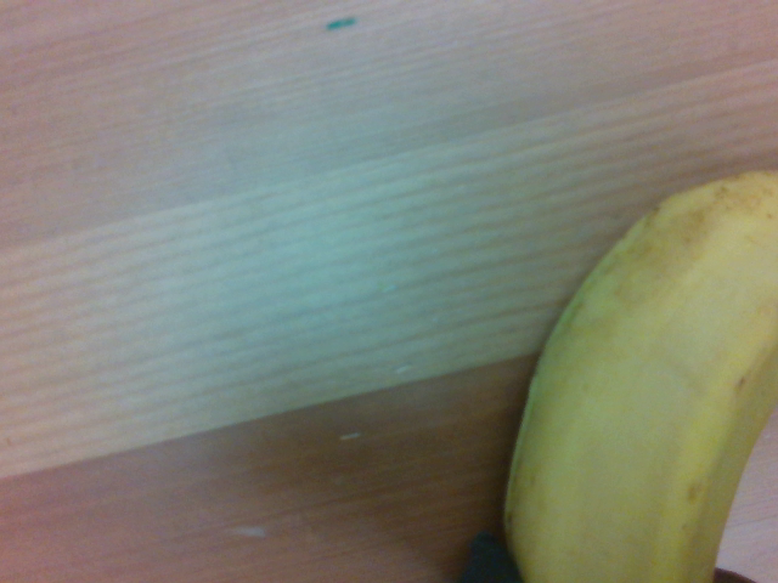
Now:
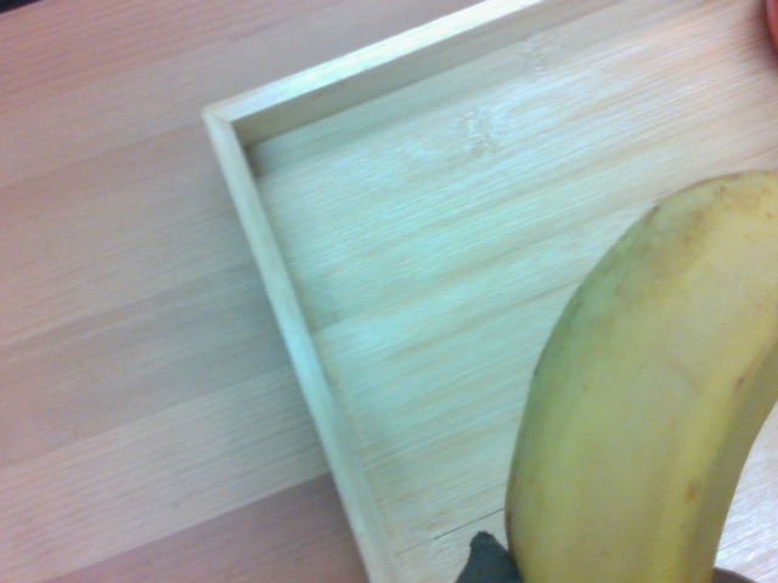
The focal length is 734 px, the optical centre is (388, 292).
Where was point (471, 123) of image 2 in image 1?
out of view
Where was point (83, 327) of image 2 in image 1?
out of view
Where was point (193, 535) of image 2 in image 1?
out of view
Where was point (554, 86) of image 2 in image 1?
out of view
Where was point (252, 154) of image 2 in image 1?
out of view
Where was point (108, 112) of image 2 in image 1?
out of view
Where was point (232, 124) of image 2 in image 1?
out of view
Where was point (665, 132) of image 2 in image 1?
out of view
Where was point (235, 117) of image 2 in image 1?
out of view
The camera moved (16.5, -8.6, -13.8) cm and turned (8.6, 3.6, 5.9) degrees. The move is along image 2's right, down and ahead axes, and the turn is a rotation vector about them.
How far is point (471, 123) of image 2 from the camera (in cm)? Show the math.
Match in image 1: out of view, so can't triangulate
Estimated depth: about 28.8 cm
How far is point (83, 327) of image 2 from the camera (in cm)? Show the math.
Match in image 1: out of view, so can't triangulate
Estimated depth: about 27.5 cm
